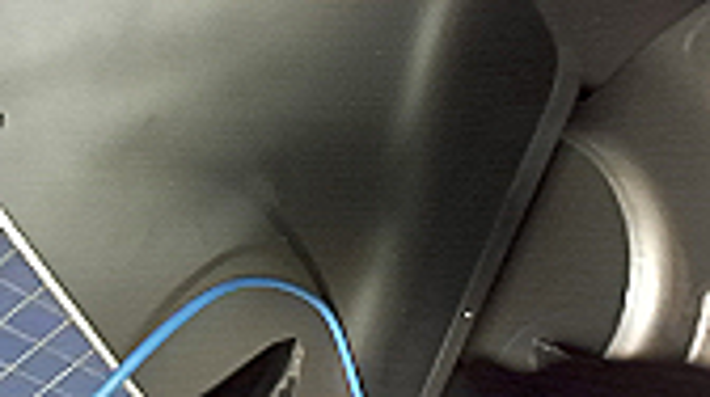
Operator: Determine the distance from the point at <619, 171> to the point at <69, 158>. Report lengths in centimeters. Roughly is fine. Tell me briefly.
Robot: Best guess: 18 cm.
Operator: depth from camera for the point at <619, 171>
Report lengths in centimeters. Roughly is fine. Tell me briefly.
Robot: Around 11 cm.
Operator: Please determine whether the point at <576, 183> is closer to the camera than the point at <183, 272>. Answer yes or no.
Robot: Yes.
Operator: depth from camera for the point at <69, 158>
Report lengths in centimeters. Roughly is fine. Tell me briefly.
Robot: Roughly 13 cm from the viewpoint.
